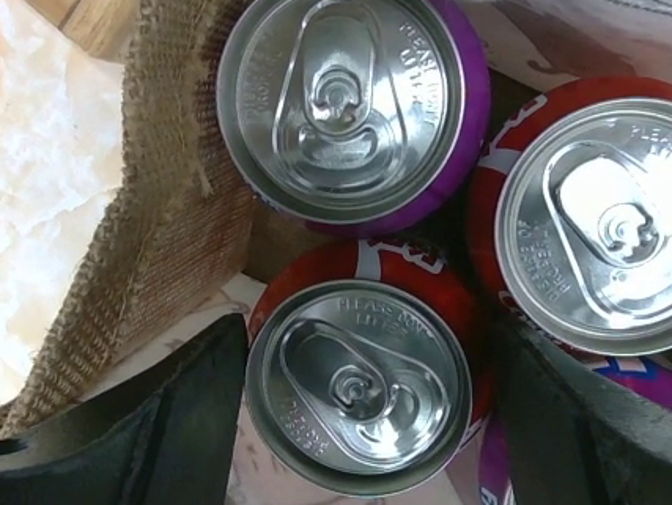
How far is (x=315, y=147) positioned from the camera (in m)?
0.14

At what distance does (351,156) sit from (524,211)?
39 millimetres

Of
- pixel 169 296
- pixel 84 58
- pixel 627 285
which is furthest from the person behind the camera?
pixel 84 58

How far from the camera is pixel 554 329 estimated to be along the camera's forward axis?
5.16 inches

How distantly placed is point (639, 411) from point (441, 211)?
7.8cm

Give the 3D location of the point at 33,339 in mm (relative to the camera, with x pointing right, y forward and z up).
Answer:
(-142, 294, -41)

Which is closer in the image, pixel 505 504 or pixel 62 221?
pixel 505 504

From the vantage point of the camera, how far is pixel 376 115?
0.13m

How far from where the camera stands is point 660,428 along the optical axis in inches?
3.14

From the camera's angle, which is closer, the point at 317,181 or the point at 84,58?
the point at 317,181

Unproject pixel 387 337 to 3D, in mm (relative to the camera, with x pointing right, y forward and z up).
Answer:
(12, 136, -19)

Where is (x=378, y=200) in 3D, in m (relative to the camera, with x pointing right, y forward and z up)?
(0.010, 0.136, 0.011)

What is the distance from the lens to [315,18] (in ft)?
0.43

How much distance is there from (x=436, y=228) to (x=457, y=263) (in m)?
0.01

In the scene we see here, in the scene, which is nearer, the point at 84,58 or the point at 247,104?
the point at 247,104

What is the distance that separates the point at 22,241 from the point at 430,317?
0.735 ft

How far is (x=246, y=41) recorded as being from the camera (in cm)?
13.3

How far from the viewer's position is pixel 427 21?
4.98 inches

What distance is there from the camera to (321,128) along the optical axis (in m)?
0.13

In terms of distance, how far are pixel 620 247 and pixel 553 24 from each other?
62mm

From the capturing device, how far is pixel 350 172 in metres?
0.14

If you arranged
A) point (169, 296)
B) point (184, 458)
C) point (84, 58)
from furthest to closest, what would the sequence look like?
point (84, 58) > point (169, 296) > point (184, 458)

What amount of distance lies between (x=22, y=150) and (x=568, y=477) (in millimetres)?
267
